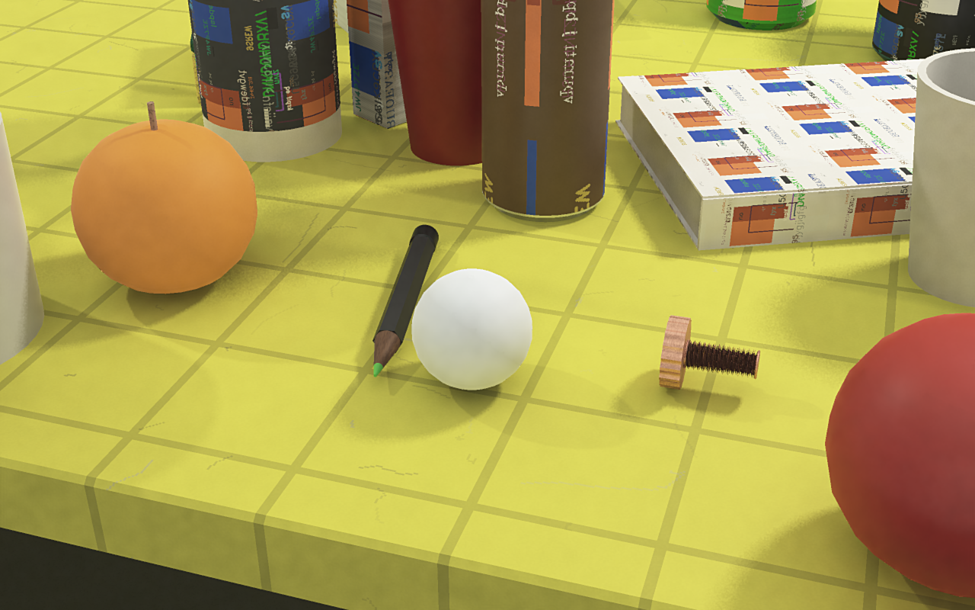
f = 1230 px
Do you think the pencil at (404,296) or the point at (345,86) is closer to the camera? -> The pencil at (404,296), it seems.
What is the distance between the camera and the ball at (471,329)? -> Somewhere near 0.385 m.
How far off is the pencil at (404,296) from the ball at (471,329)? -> approx 0.065 m
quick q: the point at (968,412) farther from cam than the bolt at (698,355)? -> No.
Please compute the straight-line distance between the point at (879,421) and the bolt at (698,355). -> Looks like 0.102 m.
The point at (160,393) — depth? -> The camera is 0.409 m from the point at (160,393).
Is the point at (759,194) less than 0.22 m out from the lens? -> No.
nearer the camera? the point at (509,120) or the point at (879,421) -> The point at (879,421) is in front.
